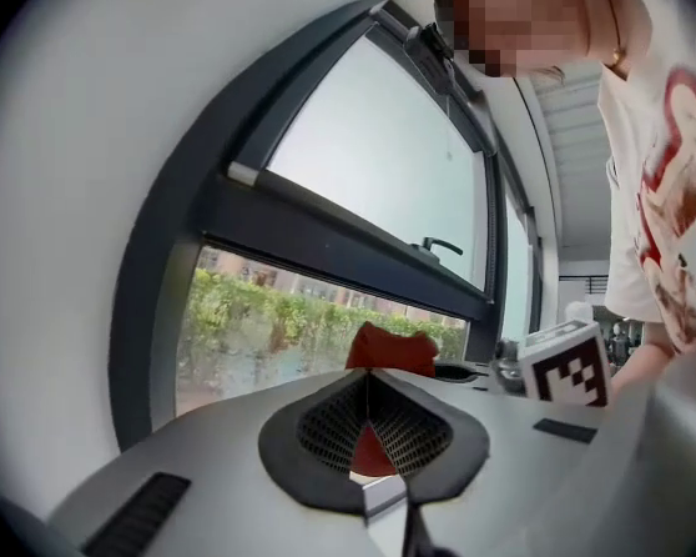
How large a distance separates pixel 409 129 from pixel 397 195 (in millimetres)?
245

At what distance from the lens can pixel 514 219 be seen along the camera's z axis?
1.123m

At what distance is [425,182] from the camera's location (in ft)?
1.604

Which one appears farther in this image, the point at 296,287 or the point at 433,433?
the point at 296,287

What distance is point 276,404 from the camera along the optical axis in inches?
2.70

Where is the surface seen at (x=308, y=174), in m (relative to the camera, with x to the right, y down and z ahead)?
(-0.074, -0.189, 0.316)

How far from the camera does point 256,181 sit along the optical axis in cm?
20.3

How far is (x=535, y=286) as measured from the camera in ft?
5.271

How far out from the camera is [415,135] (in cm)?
46.4

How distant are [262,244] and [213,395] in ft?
0.990

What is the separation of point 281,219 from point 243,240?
5.5 cm

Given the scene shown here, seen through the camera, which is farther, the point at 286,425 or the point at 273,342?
the point at 273,342

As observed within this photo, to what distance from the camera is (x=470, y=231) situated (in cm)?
66.0

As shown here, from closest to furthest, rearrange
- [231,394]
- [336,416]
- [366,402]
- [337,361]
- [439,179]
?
[336,416], [366,402], [231,394], [337,361], [439,179]

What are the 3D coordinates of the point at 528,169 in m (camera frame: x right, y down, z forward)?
(1.844, -1.141, 1.271)

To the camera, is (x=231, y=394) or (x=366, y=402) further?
(x=231, y=394)

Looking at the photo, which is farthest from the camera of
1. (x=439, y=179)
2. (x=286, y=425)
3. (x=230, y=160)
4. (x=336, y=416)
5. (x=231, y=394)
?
(x=439, y=179)

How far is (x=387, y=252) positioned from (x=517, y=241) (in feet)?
4.890

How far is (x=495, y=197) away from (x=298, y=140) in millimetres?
899

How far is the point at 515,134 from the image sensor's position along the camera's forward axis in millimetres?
1021

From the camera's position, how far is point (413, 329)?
20.79 inches

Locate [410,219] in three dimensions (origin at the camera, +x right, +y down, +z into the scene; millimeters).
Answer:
(161, -154, 455)

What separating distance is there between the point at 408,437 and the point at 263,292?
319 millimetres
